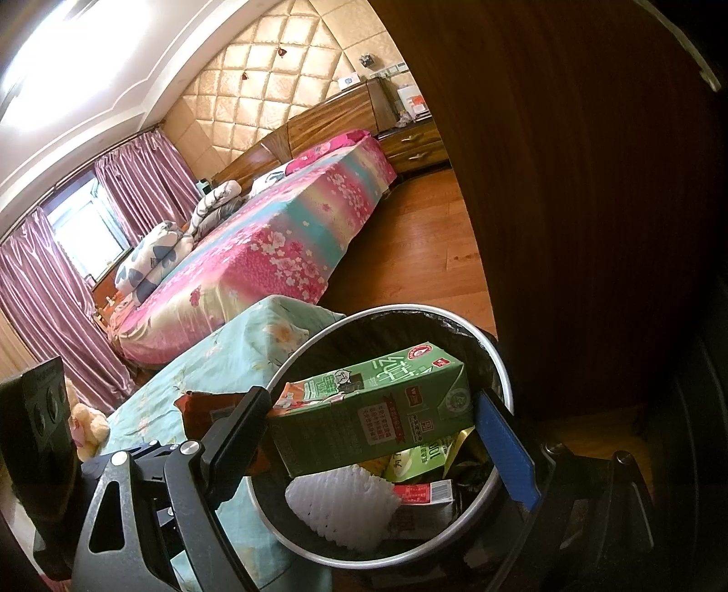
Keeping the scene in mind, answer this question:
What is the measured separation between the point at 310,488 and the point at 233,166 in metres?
2.945

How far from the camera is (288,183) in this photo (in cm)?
131.9

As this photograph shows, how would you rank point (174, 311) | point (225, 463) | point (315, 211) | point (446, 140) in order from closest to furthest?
point (225, 463) < point (446, 140) < point (174, 311) < point (315, 211)

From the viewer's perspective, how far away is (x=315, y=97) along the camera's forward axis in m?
1.730

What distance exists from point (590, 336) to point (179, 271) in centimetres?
149.8

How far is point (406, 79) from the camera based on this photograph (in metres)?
1.476

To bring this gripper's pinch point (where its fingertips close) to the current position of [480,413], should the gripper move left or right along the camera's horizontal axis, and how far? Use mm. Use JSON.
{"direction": "right", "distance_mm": 42}

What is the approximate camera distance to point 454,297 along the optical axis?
0.883 m

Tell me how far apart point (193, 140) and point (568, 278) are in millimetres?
3347

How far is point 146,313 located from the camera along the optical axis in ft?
3.327

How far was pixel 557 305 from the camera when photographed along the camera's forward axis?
0.292 m

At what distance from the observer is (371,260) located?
4.047ft

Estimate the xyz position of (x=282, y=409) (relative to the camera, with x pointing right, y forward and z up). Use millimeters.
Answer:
(-34, 103, -37)

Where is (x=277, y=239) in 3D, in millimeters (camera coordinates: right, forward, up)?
(-290, 830, 243)

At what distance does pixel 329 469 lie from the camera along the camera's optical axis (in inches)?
4.07

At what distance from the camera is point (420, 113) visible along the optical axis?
1553 millimetres

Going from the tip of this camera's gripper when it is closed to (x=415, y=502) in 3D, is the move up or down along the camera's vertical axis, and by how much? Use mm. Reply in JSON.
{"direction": "down", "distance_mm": 69}

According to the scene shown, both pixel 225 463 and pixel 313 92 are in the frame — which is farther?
pixel 313 92

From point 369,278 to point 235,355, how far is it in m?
0.864

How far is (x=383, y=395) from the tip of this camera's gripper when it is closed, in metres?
0.029

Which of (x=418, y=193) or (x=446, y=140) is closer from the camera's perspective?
(x=446, y=140)

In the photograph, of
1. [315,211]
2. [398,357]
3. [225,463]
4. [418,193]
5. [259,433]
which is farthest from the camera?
[418,193]

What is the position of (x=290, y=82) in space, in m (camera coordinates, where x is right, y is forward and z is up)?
(-0.653, 1.642, 1.937)

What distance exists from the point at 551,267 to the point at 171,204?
3.169 metres

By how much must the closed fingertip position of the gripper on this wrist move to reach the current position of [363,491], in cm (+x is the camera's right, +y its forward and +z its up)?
(-0.4, 0.2, -5.8)

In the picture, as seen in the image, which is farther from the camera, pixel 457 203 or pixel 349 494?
pixel 457 203

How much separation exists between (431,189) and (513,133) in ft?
4.785
